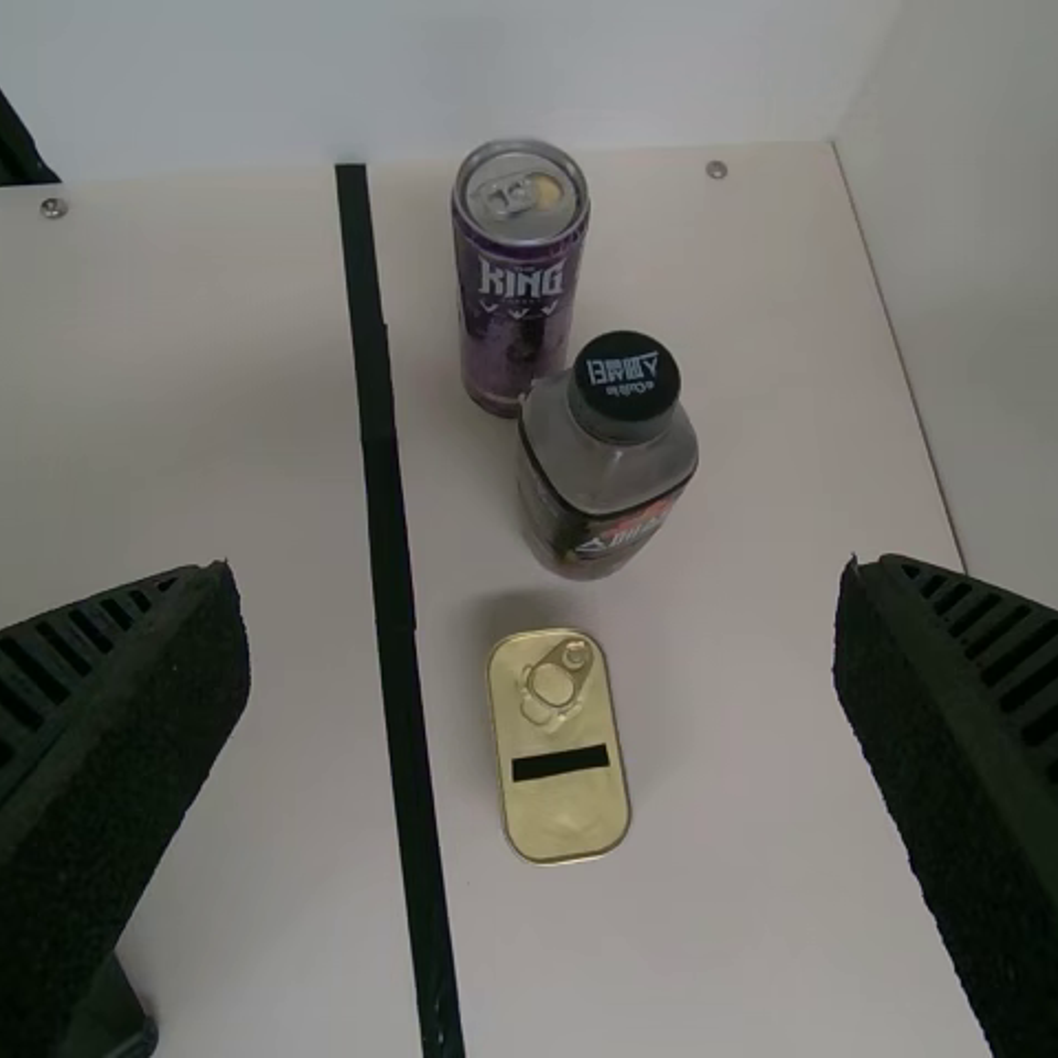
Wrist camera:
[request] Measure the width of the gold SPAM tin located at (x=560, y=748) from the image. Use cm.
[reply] 5.3cm
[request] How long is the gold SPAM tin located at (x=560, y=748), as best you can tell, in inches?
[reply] 3.9in
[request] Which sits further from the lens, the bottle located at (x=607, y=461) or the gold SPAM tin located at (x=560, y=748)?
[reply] the gold SPAM tin
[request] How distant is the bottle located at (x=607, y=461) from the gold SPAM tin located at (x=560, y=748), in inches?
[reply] 5.3in
